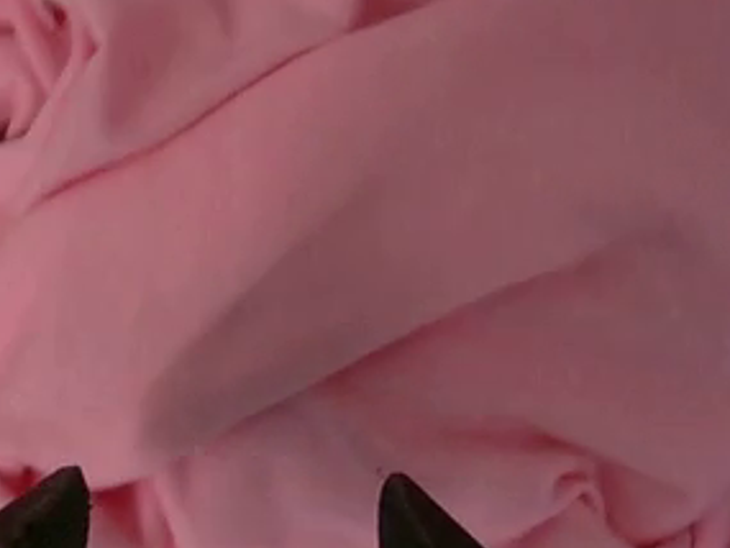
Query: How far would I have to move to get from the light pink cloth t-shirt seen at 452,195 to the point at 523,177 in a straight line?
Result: 1.1 cm
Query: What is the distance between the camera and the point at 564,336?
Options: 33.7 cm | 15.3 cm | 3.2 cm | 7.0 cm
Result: 15.3 cm
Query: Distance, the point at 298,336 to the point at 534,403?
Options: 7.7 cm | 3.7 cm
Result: 3.7 cm
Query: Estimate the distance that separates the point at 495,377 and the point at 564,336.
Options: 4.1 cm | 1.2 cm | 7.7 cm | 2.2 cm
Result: 1.2 cm
